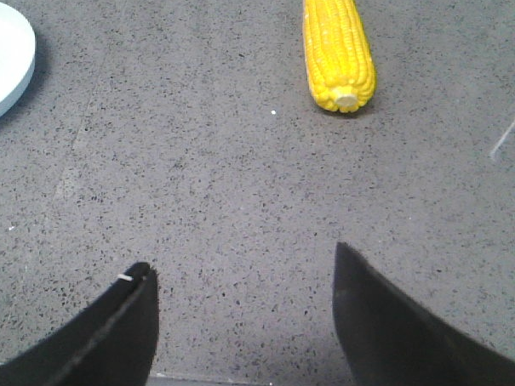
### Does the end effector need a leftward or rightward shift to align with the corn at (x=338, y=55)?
right

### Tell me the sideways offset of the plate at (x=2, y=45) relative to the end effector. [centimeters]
left 21.9

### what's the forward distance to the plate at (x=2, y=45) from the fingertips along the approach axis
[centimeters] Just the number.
30.0

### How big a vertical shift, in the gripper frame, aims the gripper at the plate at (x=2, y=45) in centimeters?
up 4.7

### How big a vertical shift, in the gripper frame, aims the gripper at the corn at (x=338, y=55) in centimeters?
up 4.4

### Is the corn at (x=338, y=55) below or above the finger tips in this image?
above

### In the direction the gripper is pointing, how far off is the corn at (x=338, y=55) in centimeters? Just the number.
23.8

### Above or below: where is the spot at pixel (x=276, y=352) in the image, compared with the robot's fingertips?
below

